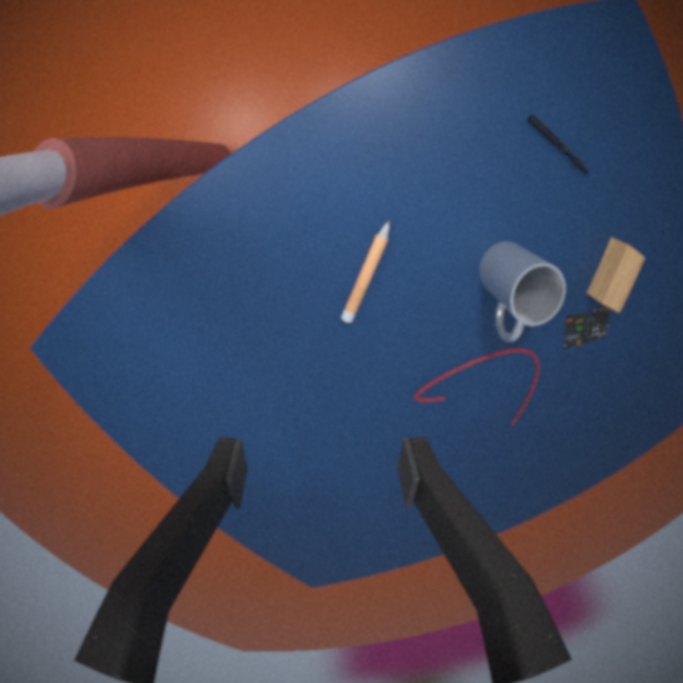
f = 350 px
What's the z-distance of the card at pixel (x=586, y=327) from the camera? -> ~16.9 inches
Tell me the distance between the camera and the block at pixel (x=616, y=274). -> ~13.9 inches
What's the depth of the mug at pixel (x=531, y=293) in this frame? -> ~14.6 inches
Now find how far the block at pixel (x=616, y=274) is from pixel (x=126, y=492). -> ~92.1 inches
